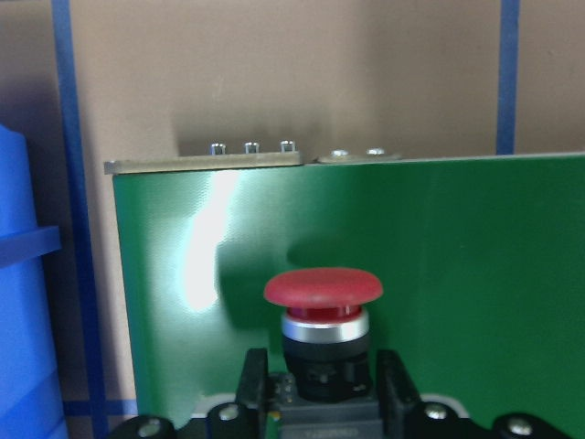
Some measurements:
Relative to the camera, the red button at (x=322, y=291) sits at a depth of 14 cm.
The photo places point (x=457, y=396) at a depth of 18 cm.
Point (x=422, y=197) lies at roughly 17 cm from the camera.
